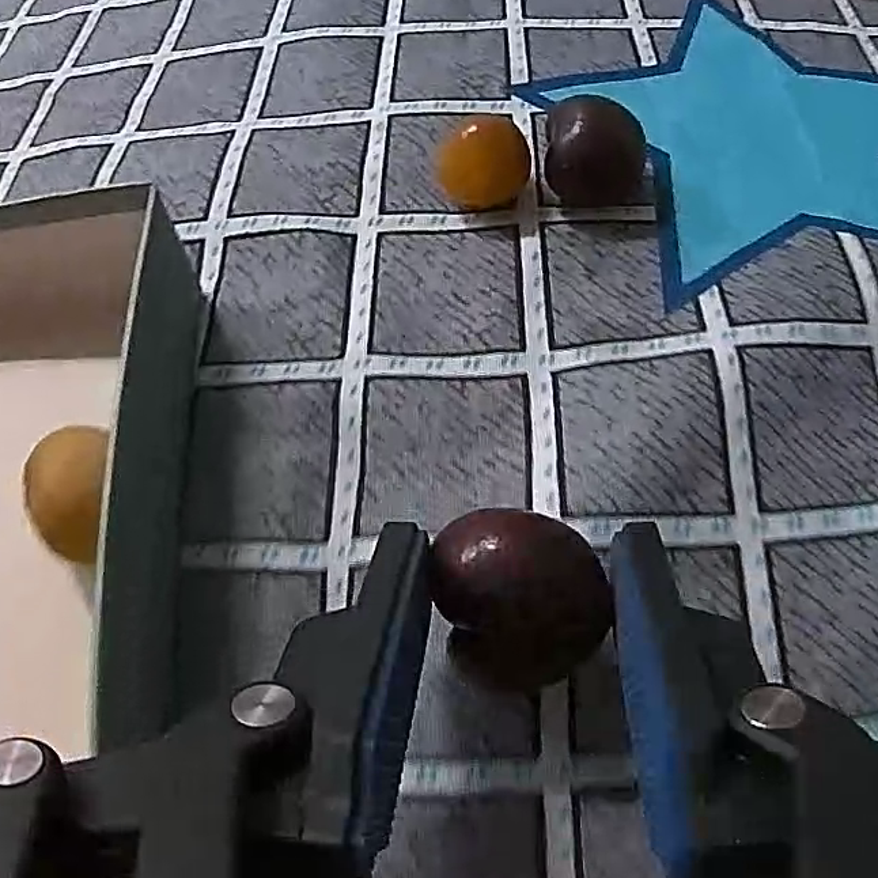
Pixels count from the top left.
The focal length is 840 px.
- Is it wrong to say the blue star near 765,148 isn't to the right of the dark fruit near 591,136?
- Yes.
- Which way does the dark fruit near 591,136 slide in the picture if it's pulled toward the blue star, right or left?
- Right.
